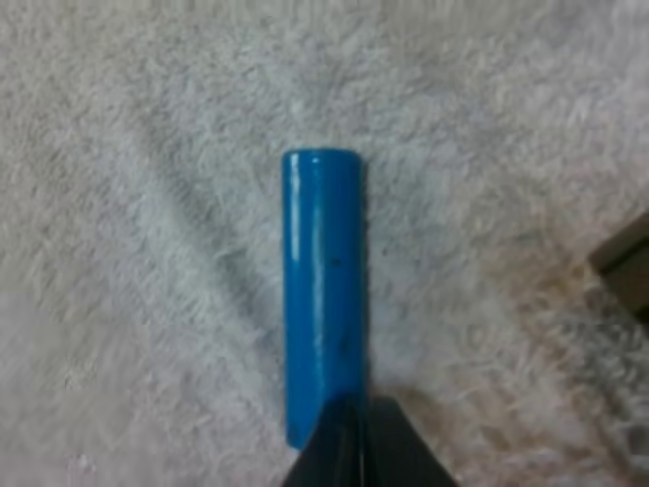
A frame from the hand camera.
In this image, the depth of the spot at (x=124, y=70) is roughly 17.5 centimeters.
From the viewpoint of this photo, the spot at (x=77, y=143) is 18.4 centimeters away.
In the real scene, the spot at (x=582, y=263) and the spot at (x=77, y=143) are separated by 14.4 centimeters, point to point.
Relative to the camera, the spot at (x=546, y=143) sits at a depth of 12.2 centimeters.
The estimated depth of the spot at (x=383, y=139) from the camera is 13.8 centimeters.
